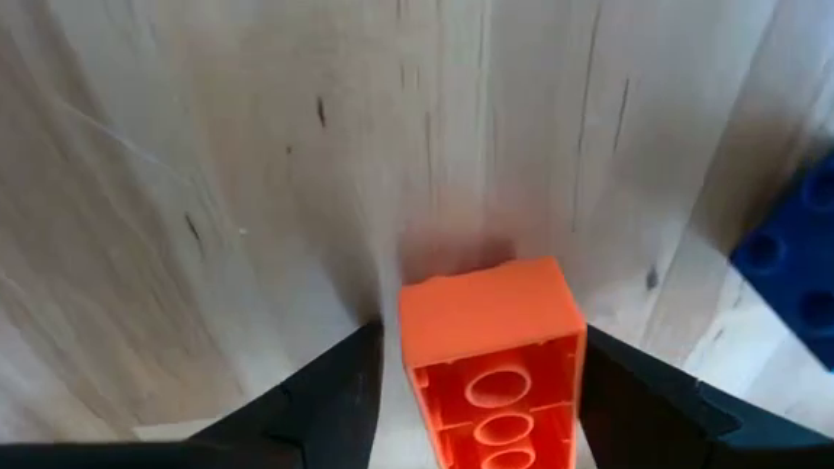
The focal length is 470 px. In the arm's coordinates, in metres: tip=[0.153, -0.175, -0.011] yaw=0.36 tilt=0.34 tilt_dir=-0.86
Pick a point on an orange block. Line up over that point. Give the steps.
Orange block: at (490, 321)
Where the gripper would land: (476, 342)
Gap right in the image ≈ -0.002 m
Gap up in the image ≈ 0.024 m
Image right, in the arm's axes = (cos(yaw), sin(yaw)) = (cos(0.36), sin(0.36)) = (0.936, 0.352)
Image up, in the arm's axes = (-sin(yaw), cos(yaw)) = (-0.352, 0.936)
Move = gap right · image right + gap up · image up = -0.002 · (0.936, 0.352) + 0.024 · (-0.352, 0.936) = (-0.010, 0.022) m
Goal = tip + move = (0.153, -0.175) + (-0.010, 0.022) = (0.143, -0.153) m
Distance to move = √((-0.010)² + 0.022²) = 0.024 m
Lined up to begin with (within 0.02 m)? 0.024 ≥ 0.02, so no
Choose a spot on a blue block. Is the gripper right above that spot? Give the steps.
Blue block: at (812, 256)
Where the gripper would land: (476, 342)
Gap right in the image ≈ 0.059 m
Gap up in the image ≈ 0.030 m
Image right, in the arm's axes = (cos(yaw), sin(yaw)) = (cos(0.36), sin(0.36)) = (0.936, 0.352)
Image up, in the arm's axes = (-sin(yaw), cos(yaw)) = (-0.352, 0.936)
Move = gap right · image right + gap up · image up = 0.059 · (0.936, 0.352) + 0.030 · (-0.352, 0.936) = (0.045, 0.049) m
Goal = tip + move = (0.153, -0.175) + (0.045, 0.049) = (0.198, -0.126) m
Distance to move = √(0.045² + 0.049²) = 0.067 m
Lined up (within 0.02 m)? 0.067 ≥ 0.02, so no
